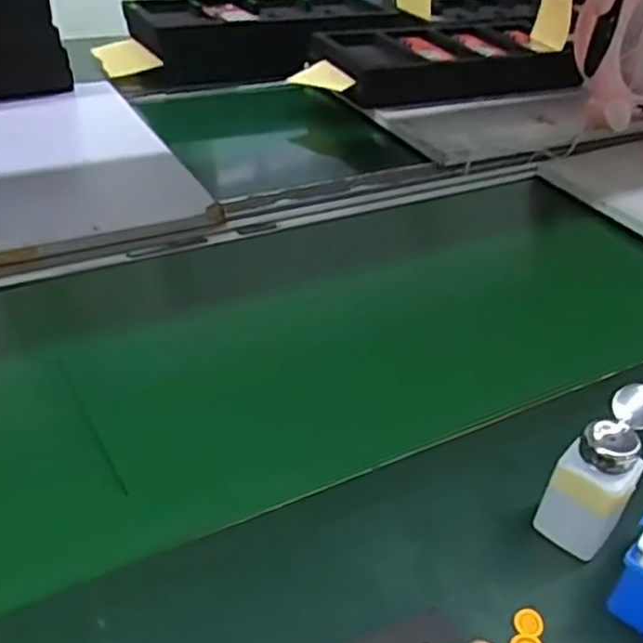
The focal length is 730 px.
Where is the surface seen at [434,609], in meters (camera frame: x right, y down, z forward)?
(0.077, 0.198, 0.482)

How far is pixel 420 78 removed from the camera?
4.591 ft

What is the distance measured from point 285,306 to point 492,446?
1.168 ft

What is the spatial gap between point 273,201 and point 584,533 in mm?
609

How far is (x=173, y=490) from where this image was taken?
86.2 centimetres

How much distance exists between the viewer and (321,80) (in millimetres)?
1192

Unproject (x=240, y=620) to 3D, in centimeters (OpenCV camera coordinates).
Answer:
(-5.3, 19.6, 46.9)

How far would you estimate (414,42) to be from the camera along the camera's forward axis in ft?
4.105

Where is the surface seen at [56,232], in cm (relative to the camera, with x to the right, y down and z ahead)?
(-28.8, -9.4, 83.6)

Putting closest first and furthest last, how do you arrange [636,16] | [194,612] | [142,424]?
[194,612], [142,424], [636,16]

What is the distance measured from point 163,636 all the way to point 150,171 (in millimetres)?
612

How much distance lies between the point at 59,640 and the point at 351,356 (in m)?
0.440

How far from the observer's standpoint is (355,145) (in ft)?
3.950

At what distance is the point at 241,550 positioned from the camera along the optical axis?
50.8cm

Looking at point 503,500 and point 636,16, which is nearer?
point 503,500

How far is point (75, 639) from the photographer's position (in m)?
0.461

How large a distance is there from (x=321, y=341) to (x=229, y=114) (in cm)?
63.9

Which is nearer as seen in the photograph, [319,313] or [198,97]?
[319,313]

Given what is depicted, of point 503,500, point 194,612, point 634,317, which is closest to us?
point 194,612

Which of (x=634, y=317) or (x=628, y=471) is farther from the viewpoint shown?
(x=634, y=317)

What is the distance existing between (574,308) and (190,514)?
523mm

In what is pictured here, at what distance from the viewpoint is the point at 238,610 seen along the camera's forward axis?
473 millimetres

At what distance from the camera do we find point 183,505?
0.854m
